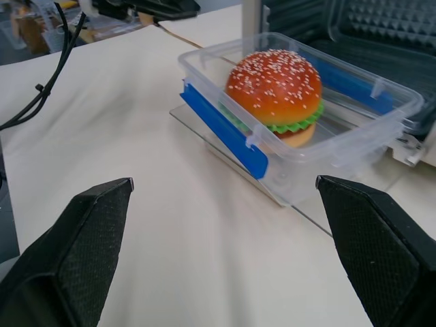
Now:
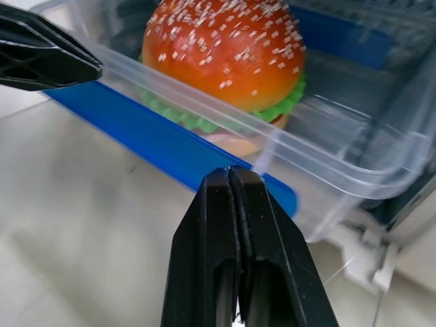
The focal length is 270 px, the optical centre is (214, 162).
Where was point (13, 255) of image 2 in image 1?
[220, 141]
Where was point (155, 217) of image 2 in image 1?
hidden
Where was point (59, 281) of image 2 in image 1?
hidden
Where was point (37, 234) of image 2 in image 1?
hidden
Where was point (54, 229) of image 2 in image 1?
hidden
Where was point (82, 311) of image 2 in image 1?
hidden
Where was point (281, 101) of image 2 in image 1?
moved
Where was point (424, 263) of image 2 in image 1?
out of view
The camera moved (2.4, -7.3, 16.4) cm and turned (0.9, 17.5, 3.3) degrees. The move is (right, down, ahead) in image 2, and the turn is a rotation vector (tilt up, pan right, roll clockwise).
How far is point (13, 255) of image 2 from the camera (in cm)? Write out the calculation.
Same point in image 1: (220, 141)
Lens distortion: small
Without the rotation = (220, 141) rotated by (-0.9, -17.5, -3.3) degrees = (134, 147)
Shift in x = 134 - 13 = 121 px
Pixels from centre = 134 - 214 = -80 px
Depth = (focal length · move right - pixels from centre · move ahead) / shift = (270 · 2.4 - (-80) · 16.4) / 121 = (648 - (-1312)) / 121 = 1960 / 121 = 16.2 cm
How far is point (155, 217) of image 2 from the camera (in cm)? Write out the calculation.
Same point in image 1: hidden, so can't triangulate
Depth by eye ≈ 18.4 cm
